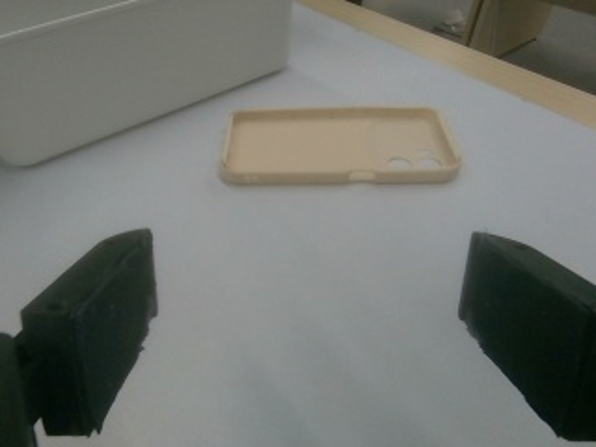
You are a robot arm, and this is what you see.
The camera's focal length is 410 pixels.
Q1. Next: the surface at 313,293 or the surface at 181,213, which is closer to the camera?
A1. The surface at 313,293

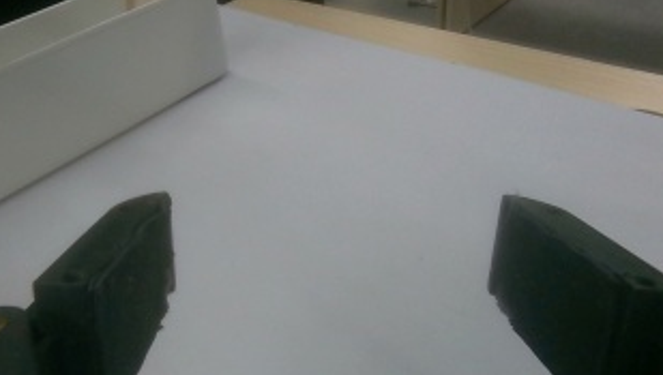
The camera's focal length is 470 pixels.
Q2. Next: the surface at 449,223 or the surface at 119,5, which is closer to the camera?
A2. The surface at 449,223

